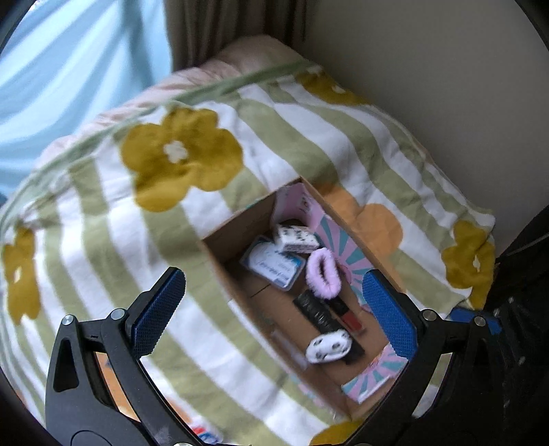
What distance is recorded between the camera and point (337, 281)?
274 millimetres

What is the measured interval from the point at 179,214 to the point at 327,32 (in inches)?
29.61

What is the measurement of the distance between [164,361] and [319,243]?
12.03 inches

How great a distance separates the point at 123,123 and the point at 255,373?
0.56m

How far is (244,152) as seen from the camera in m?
0.37

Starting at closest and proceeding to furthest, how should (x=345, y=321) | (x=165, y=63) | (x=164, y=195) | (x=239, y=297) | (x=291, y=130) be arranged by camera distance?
(x=239, y=297), (x=345, y=321), (x=164, y=195), (x=291, y=130), (x=165, y=63)

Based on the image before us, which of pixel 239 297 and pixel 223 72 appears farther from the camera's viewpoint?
pixel 223 72

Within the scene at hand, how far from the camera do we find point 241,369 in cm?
23.6

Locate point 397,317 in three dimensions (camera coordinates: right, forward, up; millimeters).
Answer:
(50, 66, -43)

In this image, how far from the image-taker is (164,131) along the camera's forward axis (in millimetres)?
361

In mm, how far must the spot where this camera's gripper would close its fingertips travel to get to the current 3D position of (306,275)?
172

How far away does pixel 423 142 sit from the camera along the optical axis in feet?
1.64

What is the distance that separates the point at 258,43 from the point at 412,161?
589 mm

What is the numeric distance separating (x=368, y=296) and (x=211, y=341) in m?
0.25

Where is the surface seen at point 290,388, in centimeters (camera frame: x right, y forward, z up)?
(2.4, 22.9, -26.3)

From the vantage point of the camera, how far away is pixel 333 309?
27.8cm

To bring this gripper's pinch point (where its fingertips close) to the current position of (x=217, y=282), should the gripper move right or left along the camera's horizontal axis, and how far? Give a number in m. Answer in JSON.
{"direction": "left", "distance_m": 0.084}

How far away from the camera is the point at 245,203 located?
0.33 metres

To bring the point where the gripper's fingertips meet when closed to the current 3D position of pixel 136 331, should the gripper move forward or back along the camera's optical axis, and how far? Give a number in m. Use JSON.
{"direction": "back", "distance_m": 0.076}

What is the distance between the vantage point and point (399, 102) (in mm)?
502

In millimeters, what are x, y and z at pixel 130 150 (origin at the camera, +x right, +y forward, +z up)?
(-290, 343, 122)

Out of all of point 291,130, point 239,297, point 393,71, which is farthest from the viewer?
point 393,71

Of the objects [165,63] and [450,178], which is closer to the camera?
[450,178]

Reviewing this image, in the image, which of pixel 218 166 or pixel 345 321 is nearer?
pixel 345 321

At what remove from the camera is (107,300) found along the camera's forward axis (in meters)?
0.24

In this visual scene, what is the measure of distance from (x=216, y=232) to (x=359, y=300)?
0.782 ft

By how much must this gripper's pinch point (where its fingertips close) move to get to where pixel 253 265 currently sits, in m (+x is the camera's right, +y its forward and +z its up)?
(-0.029, 0.160, -0.043)
